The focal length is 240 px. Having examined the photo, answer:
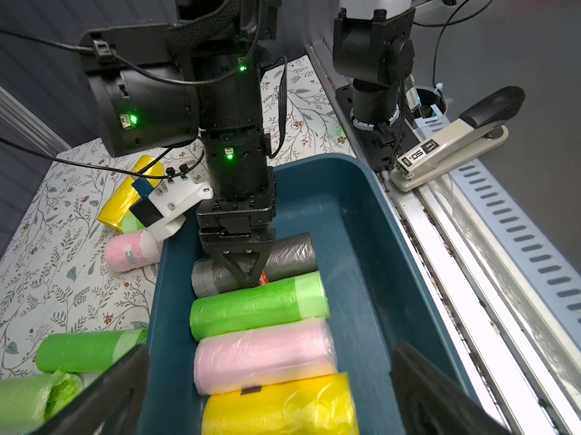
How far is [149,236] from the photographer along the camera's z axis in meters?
0.32

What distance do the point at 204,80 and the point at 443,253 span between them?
0.28 meters

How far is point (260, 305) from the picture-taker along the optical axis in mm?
246

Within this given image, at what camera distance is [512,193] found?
30.0 cm

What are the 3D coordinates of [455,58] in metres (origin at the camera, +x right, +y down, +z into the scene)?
(0.278, -0.253, 0.441)

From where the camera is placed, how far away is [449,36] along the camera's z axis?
476 millimetres

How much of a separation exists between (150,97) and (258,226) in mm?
118

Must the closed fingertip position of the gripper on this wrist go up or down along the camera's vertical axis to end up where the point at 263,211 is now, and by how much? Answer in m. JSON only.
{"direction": "up", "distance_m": 0.055}

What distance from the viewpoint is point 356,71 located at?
0.31 m

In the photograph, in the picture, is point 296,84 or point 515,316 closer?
point 515,316

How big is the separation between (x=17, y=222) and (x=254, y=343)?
654mm

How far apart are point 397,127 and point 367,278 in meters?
0.22

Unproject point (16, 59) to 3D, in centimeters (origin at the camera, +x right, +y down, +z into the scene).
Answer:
(-60.2, -32.5, 48.1)

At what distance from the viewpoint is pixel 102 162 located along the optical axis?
1.740ft

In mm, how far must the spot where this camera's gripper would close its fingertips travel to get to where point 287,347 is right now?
128

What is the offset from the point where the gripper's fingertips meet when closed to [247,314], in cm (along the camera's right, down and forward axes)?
(-3.6, 4.2, 15.0)

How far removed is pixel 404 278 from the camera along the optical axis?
0.22 m

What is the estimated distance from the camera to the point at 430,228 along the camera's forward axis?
30.2 centimetres

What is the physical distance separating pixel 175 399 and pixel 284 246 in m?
0.18

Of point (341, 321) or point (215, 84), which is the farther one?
point (341, 321)

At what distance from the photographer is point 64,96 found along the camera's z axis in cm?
55.2

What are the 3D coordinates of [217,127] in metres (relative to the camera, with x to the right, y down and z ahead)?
(-0.056, -0.065, 0.182)

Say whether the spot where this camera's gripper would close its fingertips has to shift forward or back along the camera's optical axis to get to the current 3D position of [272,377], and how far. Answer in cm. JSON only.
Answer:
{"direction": "forward", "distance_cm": 11.6}

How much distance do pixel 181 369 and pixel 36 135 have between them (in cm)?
73.2

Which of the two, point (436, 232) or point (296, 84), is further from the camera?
point (296, 84)

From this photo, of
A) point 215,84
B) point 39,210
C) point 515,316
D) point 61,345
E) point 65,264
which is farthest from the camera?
point 39,210

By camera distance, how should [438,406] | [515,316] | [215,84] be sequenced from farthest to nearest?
[515,316]
[215,84]
[438,406]
